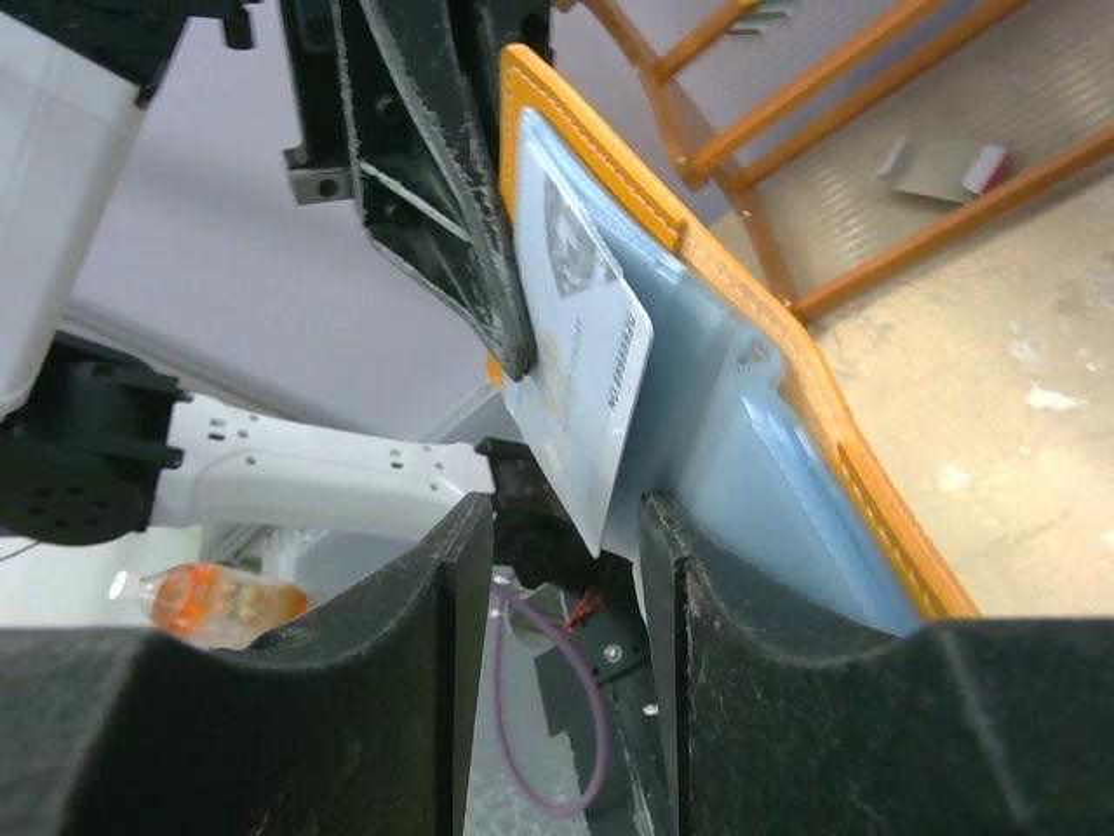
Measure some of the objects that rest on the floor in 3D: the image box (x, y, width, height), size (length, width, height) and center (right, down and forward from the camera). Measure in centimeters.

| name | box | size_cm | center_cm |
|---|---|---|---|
| small white box | [877, 136, 133, 68] | [8.6, 4.8, 2.1] | [28.2, -18.0, 49.1] |

